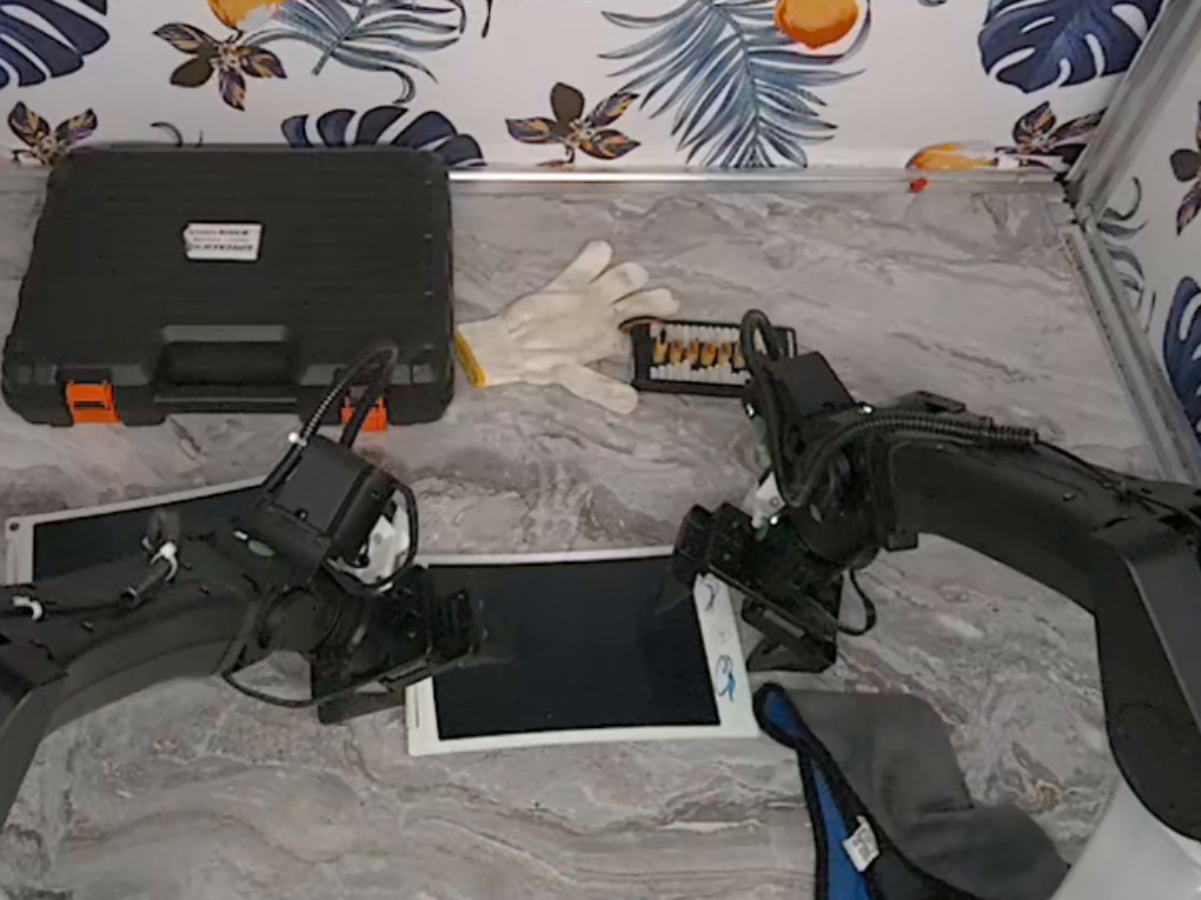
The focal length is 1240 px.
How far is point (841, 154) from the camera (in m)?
1.27
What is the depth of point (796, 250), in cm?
119.1
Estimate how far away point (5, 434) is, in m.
1.06
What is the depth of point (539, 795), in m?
0.87
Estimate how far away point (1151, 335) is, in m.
1.18
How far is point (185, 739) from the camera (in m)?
0.89
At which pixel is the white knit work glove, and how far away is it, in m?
(571, 330), 1.121 m
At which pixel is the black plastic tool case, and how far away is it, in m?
(241, 282), 1.072 m
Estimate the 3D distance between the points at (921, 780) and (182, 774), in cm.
50.8
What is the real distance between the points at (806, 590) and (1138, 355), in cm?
55.2
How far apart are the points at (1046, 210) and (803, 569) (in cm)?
62.1
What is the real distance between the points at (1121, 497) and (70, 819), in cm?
68.5
